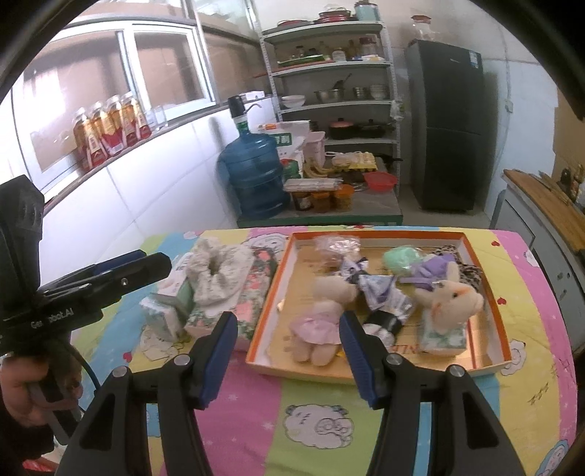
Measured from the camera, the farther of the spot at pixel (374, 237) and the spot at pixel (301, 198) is the spot at pixel (301, 198).
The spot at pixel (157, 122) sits 22.6 inches from the camera.
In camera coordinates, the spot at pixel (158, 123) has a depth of 22.8 inches.
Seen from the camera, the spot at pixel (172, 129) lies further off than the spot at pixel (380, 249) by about 11.9 inches.
